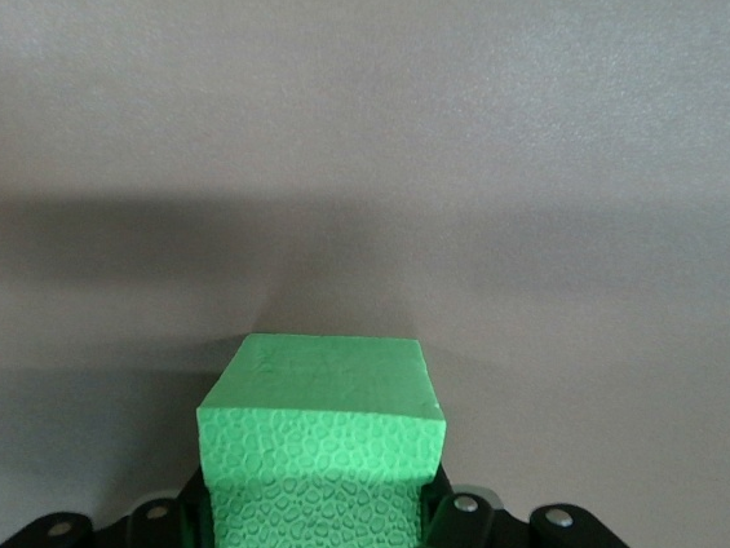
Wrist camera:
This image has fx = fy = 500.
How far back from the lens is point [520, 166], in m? 0.161 m
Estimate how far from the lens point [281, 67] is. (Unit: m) 0.156 m
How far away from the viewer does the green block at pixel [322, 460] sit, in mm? 119 mm
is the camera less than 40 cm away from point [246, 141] yes
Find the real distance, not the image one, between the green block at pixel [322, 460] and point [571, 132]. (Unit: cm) 12.4 cm
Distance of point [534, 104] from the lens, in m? 0.157 m
